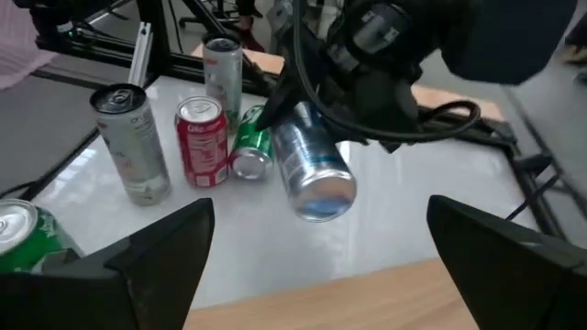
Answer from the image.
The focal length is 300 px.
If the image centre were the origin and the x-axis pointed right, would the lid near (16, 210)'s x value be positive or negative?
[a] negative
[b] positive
a
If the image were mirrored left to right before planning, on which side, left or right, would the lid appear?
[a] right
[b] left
a
